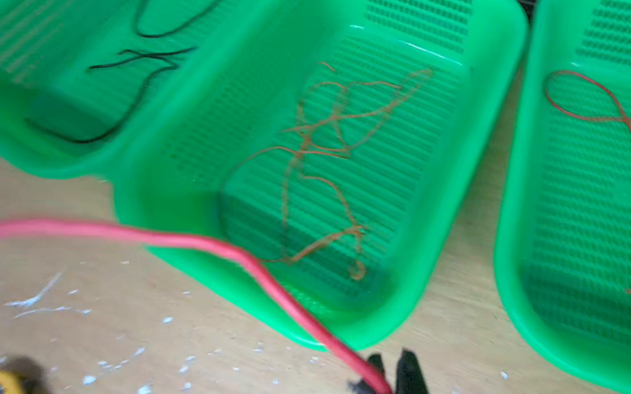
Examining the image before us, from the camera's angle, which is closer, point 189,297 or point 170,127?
point 170,127

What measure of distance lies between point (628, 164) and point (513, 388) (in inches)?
9.67

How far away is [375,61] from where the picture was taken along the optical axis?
0.460m

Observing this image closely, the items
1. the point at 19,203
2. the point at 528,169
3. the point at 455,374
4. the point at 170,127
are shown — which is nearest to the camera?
the point at 528,169

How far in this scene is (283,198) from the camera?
0.411 metres

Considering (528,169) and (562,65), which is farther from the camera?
(562,65)

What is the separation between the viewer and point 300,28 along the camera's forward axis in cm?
44.4

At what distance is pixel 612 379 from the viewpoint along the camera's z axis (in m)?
0.219

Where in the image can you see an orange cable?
[321, 135]

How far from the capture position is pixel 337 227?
38.8 cm

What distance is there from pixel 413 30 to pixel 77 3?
0.418 m

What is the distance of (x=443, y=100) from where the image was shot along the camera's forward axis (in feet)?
1.378

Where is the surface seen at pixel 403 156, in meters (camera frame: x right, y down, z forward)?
(0.098, -0.042, 0.403)

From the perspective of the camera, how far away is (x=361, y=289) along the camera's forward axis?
361 millimetres

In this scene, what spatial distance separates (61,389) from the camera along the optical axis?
39.0 centimetres

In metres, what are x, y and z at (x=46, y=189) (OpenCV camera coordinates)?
(-0.280, -0.012, 0.480)

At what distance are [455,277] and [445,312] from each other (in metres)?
0.031

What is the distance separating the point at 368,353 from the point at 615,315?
0.715 feet

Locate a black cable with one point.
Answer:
(196, 20)
